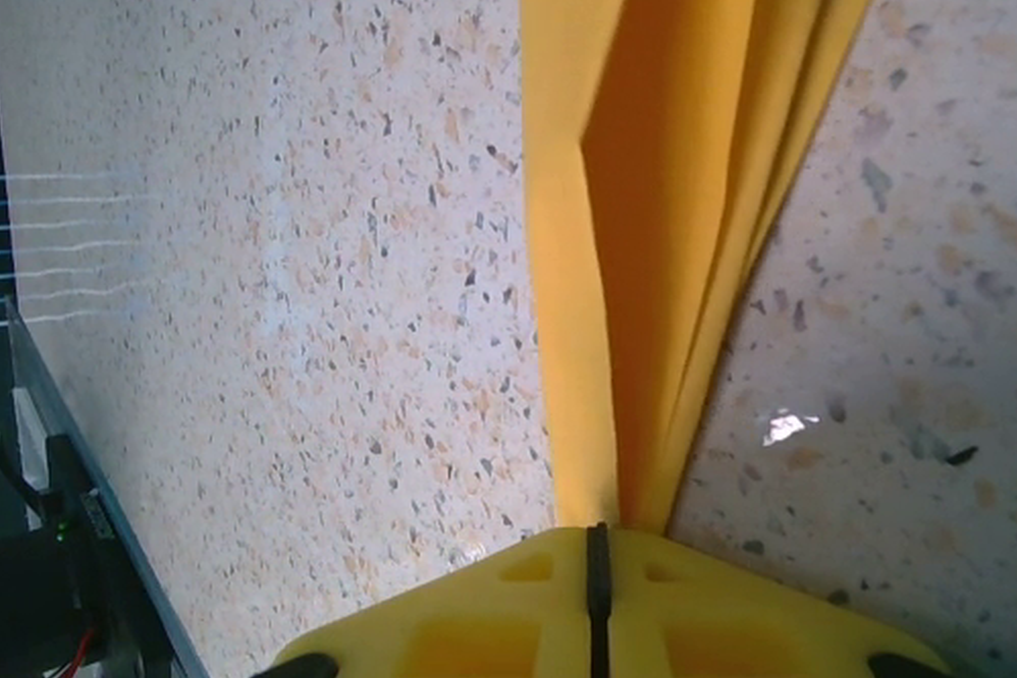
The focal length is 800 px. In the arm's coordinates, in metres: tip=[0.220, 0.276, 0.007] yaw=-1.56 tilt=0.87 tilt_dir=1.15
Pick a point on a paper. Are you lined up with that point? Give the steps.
Paper: pixel (693, 21)
Spot straight below the gripper: (635, 555)
Error right in the picture ≈ 0.014 m
Error up in the picture ≈ 0.060 m
Picture right, in the arm's axes = (cos(yaw), sin(yaw)) = (cos(-1.56), sin(-1.56)) = (0.011, -1.000)
Picture up, in the arm's axes = (-sin(yaw), cos(yaw)) = (1.000, 0.011)
Move = error right × picture right + error up × picture up = 0.014 × (0.011, -1.000) + 0.060 × (1.000, 0.011) = (0.060, -0.013) m
Target = tip + move = (0.220, 0.276) + (0.060, -0.013) = (0.280, 0.263) m
Length of the move = √(0.060² + (-0.013)²) = 0.061 m
Lined up (within 0.02 m)? 0.061 ≥ 0.02, so no
